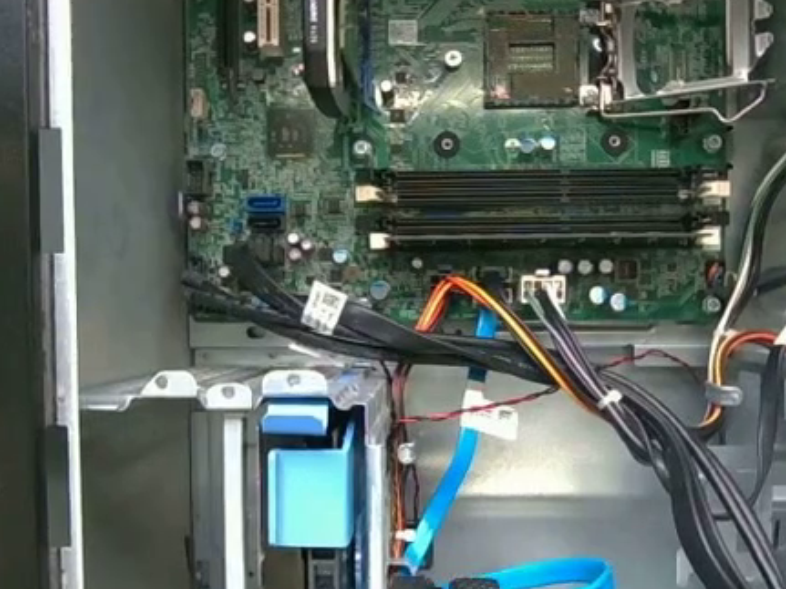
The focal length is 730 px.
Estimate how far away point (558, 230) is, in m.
0.318
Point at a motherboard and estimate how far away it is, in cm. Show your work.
Position in the image: (407, 73)
Edge pixels: (186, 104), (715, 104)
Span in pixels = 715 − 186 = 529 px
Physical span ≈ 23.4 cm
Depth = focal length × physical span / span in pixels = 730 × 23.4 / 529 = 32.3 cm
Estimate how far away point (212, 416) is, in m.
0.353
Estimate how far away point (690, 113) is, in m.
0.314
